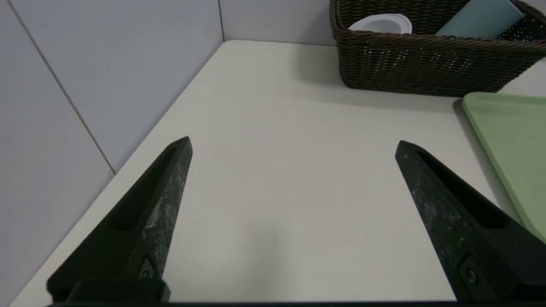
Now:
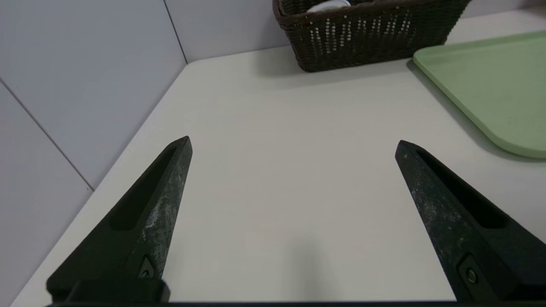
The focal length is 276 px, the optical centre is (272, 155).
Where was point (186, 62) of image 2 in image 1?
[223, 39]
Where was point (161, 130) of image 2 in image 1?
[188, 118]
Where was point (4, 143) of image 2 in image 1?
[40, 127]
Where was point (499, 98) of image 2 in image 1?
[544, 175]
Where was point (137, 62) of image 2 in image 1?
[177, 39]
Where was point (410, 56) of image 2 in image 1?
[459, 96]
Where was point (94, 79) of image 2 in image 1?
[132, 57]
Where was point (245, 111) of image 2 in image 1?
[277, 118]
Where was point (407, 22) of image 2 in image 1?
[468, 63]
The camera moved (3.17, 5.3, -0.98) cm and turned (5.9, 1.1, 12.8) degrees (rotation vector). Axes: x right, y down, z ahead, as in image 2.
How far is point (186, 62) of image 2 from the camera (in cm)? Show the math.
In image 1: (223, 39)
Lens distortion: small
Without the rotation = (223, 39) rotated by (-5.9, -1.1, -12.8) degrees = (199, 84)
Disparity in y = 84 − 62 = 22 px
Pixels from centre = 84 − 155 = -71 px
Depth = (focal length × move down − pixels from centre × move ahead) / disparity = (276 × 5.3 − (-71) × (-0.98)) / 22 = (1462.8 − 69.58) / 22 = 1393.22 / 22 = 63.3 cm
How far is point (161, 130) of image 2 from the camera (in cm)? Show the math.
In image 1: (188, 118)
Lens distortion: small
Without the rotation = (188, 118) rotated by (-5.9, -1.1, -12.8) degrees = (180, 166)
Disparity in y = 166 − 130 = 36 px
Pixels from centre = 166 − 155 = 11 px
Depth = (focal length × move down − pixels from centre × move ahead) / disparity = (276 × 5.3 − 11 × (-0.98)) / 36 = (1462.8 − (-10.78)) / 36 = 1473.58 / 36 = 40.9 cm
